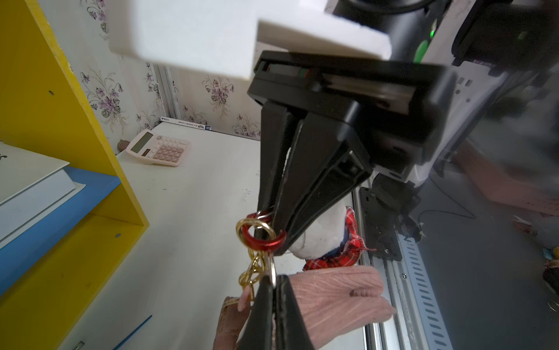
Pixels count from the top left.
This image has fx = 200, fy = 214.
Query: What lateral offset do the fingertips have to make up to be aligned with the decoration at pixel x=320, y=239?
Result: Right: 1.2 inches
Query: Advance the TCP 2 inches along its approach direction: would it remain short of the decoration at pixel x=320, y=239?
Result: No
